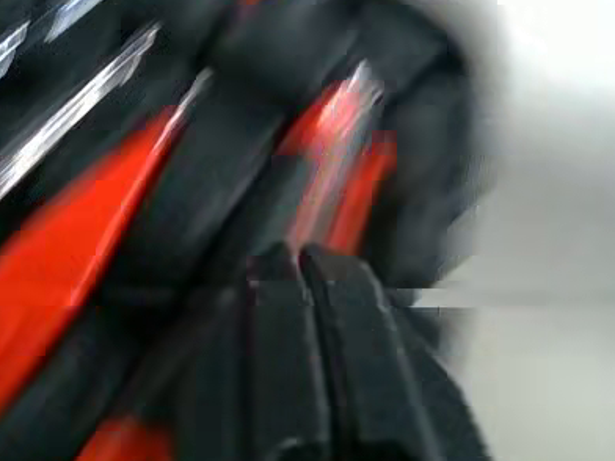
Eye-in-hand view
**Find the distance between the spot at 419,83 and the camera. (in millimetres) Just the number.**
199

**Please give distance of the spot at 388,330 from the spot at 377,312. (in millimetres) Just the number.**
3

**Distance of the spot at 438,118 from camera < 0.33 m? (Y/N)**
Y.

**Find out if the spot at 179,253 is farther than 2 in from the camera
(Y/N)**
Y.

